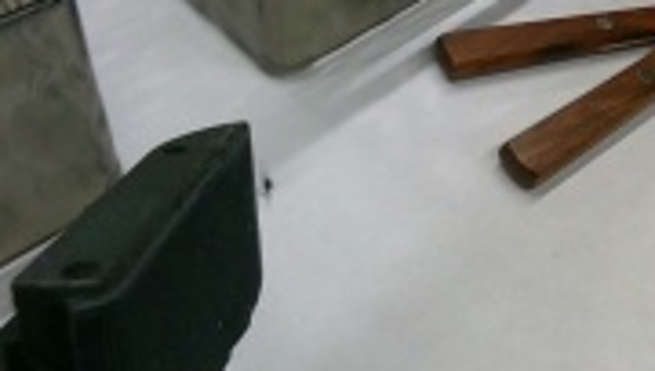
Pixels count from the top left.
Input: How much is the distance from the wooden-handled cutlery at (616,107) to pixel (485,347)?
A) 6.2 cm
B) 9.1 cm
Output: B)
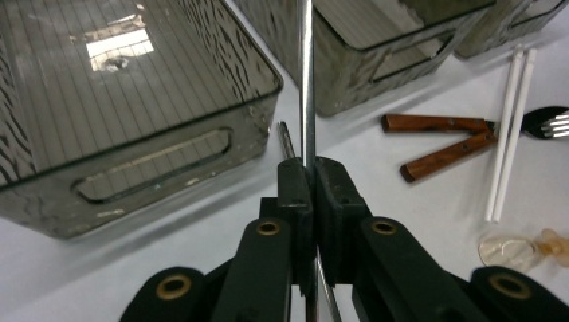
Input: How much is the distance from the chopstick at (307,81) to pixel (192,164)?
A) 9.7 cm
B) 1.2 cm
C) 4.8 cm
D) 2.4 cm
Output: A)
